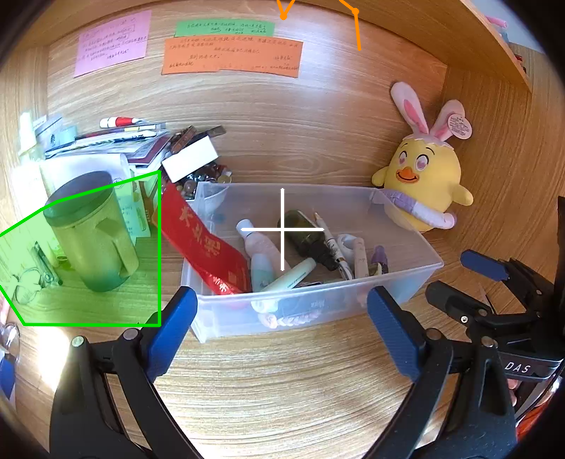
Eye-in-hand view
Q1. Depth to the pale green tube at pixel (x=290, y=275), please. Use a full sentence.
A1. From where the picture was taken, the pale green tube at pixel (x=290, y=275) is about 8.2 inches away.

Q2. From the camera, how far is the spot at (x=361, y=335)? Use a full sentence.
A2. The spot at (x=361, y=335) appears at a camera distance of 7.7 inches.

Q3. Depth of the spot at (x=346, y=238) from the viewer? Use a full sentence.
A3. The spot at (x=346, y=238) sits 10.9 inches from the camera.

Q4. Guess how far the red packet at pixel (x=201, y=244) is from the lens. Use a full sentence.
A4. The scene depth at the red packet at pixel (x=201, y=244) is 6.8 inches.

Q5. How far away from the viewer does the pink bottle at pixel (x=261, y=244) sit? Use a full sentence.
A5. Looking through the camera, the pink bottle at pixel (x=261, y=244) is about 10.1 inches away.

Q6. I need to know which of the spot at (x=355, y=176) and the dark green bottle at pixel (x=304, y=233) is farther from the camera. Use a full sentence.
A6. Ranking the spot at (x=355, y=176) and the dark green bottle at pixel (x=304, y=233) by depth, the farther comes out as the spot at (x=355, y=176).

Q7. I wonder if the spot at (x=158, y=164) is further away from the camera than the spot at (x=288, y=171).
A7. No.

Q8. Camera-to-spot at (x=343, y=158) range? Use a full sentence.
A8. By my estimate, the spot at (x=343, y=158) is 15.0 inches from the camera.

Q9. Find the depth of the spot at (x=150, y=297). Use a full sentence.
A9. The distance between the lens and the spot at (x=150, y=297) is 7.7 inches.

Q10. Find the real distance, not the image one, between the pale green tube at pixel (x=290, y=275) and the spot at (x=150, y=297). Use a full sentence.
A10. Taking depth into account, the pale green tube at pixel (x=290, y=275) and the spot at (x=150, y=297) are 6.1 inches apart.

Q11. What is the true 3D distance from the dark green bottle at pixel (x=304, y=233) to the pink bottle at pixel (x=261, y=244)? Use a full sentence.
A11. distance from the dark green bottle at pixel (x=304, y=233) to the pink bottle at pixel (x=261, y=244) is roughly 2.0 inches

